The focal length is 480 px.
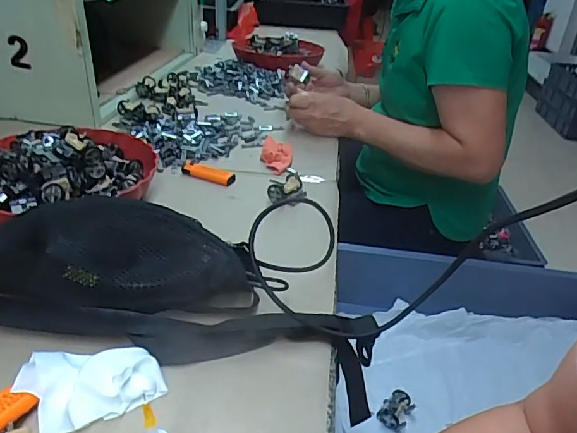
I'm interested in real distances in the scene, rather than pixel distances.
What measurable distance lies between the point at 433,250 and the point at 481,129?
0.224m

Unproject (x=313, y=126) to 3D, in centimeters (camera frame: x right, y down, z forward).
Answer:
(4.4, -16.0, 85.3)

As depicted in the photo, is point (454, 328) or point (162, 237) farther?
point (454, 328)

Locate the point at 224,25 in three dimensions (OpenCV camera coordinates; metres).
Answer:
(-0.213, -0.637, 1.612)

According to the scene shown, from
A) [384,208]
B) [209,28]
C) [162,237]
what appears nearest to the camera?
[162,237]

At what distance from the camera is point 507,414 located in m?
0.367

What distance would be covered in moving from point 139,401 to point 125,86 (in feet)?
2.703

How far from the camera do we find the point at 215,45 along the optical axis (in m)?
1.561

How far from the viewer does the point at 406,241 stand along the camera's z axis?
876 millimetres

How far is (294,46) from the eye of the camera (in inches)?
49.75

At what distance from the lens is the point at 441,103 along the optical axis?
73.7cm

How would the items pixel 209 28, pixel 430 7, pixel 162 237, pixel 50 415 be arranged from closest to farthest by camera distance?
pixel 50 415 → pixel 162 237 → pixel 430 7 → pixel 209 28

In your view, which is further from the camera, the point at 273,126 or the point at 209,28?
the point at 209,28

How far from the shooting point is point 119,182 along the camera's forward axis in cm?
61.0

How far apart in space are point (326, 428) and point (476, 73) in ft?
1.926

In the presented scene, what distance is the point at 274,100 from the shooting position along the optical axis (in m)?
1.046

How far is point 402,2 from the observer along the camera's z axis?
2.834 ft

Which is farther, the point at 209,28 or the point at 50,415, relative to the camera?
the point at 209,28

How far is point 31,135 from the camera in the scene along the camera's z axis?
692 mm

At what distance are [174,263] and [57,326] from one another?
0.114 meters

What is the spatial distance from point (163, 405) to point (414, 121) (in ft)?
2.126

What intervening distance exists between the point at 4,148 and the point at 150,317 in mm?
406

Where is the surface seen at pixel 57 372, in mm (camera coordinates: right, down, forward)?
(-183, 123, 378)
